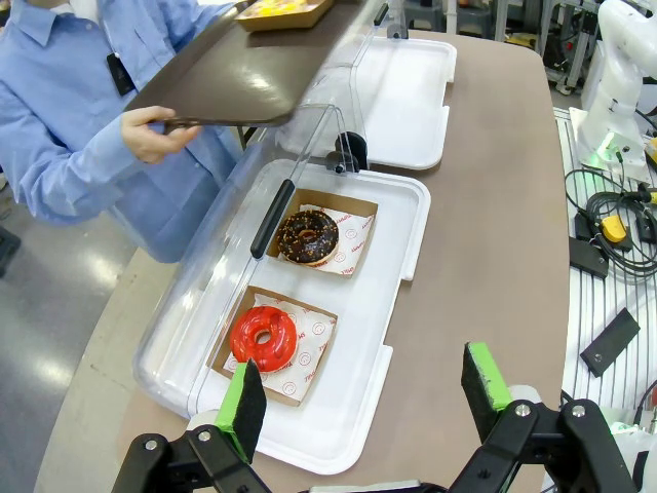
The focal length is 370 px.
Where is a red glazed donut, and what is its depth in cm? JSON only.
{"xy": [274, 353], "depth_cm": 46.1}
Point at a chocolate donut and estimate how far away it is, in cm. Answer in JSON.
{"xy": [309, 235], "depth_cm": 55.7}
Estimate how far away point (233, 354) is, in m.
0.48
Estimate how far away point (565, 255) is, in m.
0.51
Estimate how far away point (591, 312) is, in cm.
59.5
